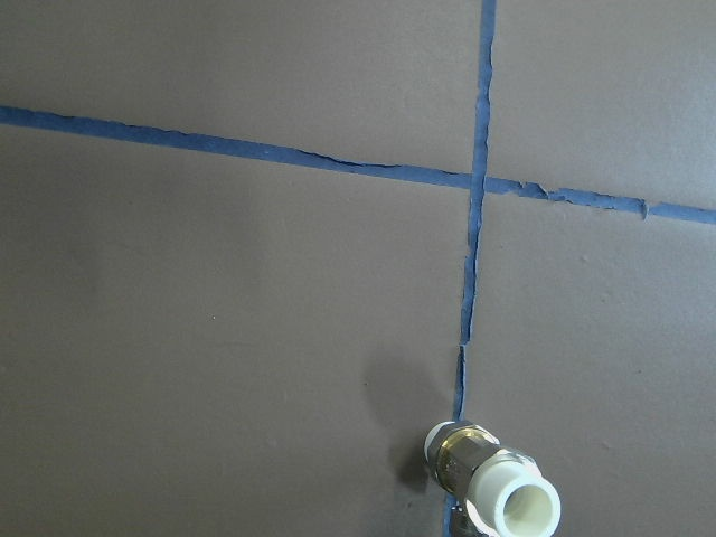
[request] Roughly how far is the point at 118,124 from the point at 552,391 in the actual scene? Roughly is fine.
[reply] The point at 118,124 and the point at 552,391 sit about 0.31 metres from each other.
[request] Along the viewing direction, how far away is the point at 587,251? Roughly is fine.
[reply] Seen from the camera, the point at 587,251 lies at a depth of 0.35 metres.
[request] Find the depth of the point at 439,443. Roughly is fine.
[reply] The range from the camera to the point at 439,443 is 0.30 metres.
